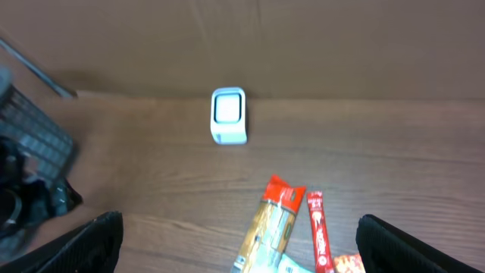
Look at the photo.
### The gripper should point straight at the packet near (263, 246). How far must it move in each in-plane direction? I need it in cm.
Right 4.3 centimeters, down 32.3 centimeters

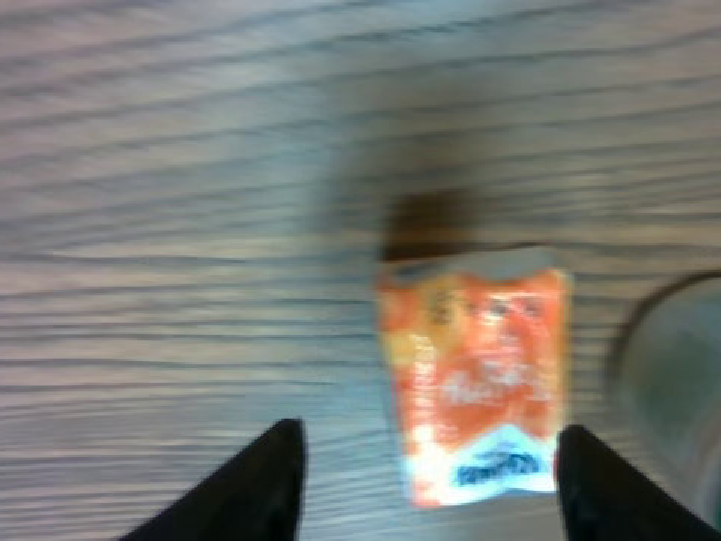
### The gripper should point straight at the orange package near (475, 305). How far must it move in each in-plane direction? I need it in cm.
Right 1.0 centimeters, up 1.3 centimeters

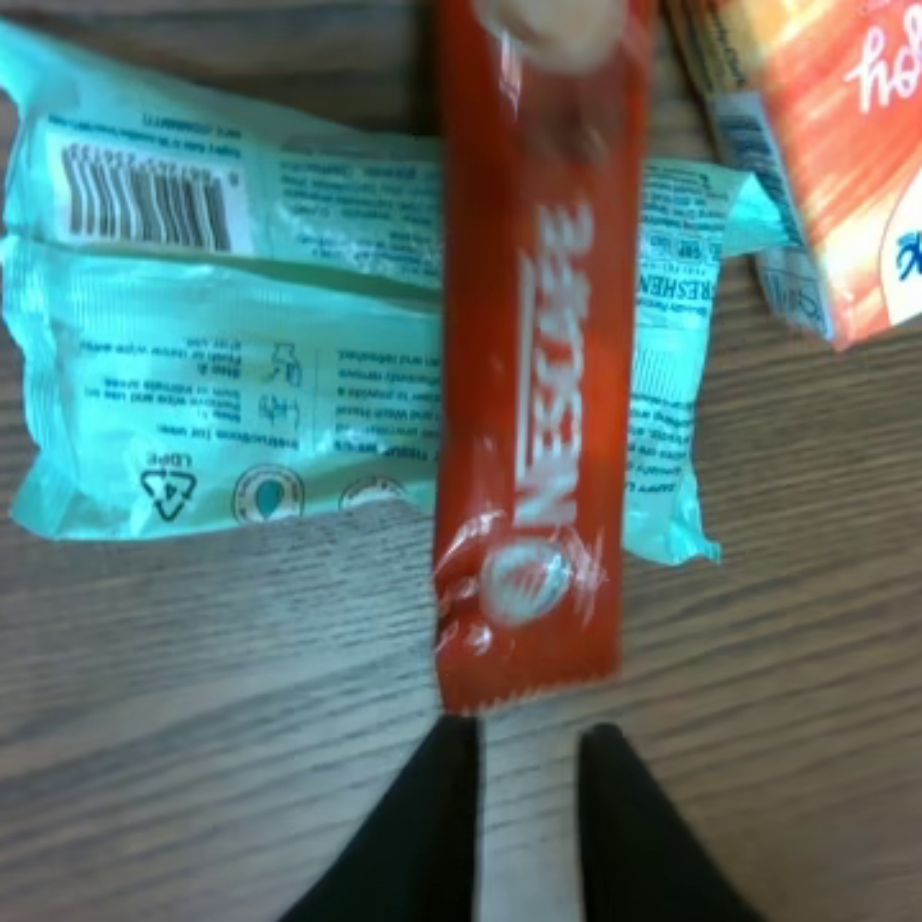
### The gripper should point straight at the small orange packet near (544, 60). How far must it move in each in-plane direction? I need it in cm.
Right 0.1 centimeters, up 7.3 centimeters

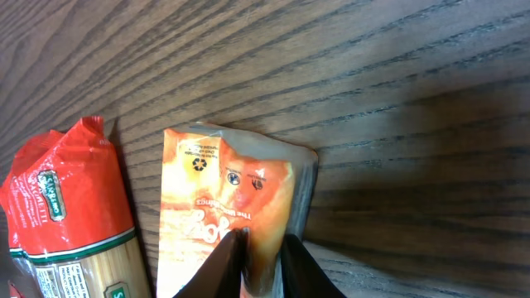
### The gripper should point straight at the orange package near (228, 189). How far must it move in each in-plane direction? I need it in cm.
Left 1.2 centimeters, up 1.6 centimeters

